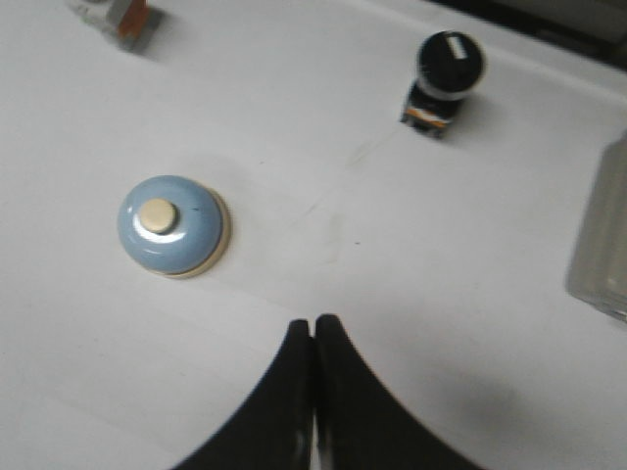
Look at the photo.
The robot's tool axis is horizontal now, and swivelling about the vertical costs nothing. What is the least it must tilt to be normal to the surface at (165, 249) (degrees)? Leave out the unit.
58
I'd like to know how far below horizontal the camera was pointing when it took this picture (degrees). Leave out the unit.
81
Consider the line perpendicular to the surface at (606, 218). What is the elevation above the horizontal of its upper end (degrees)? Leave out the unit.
4
